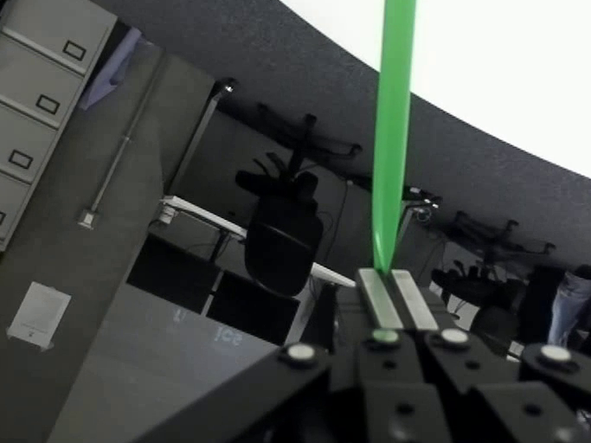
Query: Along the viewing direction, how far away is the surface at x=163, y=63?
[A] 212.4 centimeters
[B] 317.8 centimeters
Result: [B] 317.8 centimeters
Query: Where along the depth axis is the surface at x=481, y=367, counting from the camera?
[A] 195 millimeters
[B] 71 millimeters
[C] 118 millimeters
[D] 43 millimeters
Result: [C] 118 millimeters
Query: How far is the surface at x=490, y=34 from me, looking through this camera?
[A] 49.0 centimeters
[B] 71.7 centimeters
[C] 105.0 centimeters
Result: [A] 49.0 centimeters
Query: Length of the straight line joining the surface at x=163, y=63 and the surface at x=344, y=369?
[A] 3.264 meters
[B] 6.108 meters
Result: [A] 3.264 meters
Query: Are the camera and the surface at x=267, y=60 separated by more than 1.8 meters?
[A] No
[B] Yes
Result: [B] Yes
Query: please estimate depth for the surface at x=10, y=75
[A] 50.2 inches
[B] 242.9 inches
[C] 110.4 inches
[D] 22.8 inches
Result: [C] 110.4 inches
